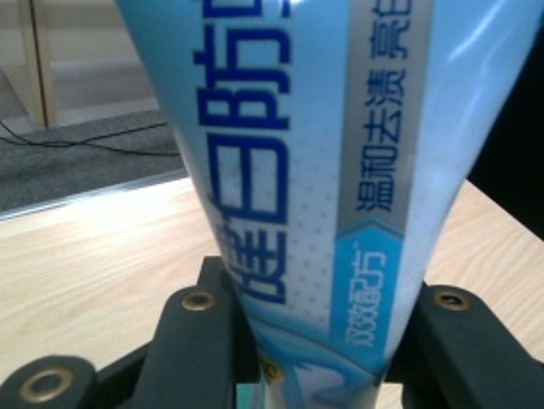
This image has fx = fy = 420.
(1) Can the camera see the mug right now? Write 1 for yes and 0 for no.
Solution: 0
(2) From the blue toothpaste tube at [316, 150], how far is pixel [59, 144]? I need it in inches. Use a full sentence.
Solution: The estimated distance from pixel [59, 144] to the blue toothpaste tube at [316, 150] is 59.2 in.
